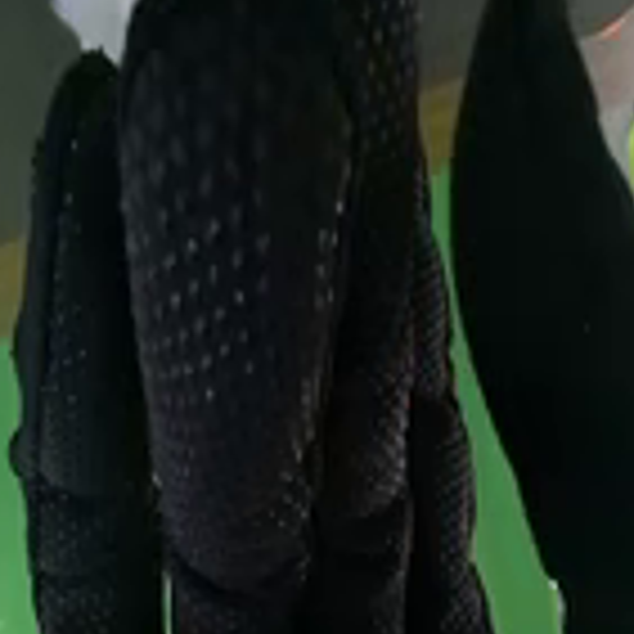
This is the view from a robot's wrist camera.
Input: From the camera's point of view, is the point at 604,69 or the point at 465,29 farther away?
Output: the point at 604,69
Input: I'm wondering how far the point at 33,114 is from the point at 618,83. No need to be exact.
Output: 0.42 m
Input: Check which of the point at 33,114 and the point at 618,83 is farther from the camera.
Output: the point at 618,83
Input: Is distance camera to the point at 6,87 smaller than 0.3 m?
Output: yep
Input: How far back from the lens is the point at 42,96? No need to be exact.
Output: 0.16 m
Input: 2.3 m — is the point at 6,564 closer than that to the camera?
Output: yep
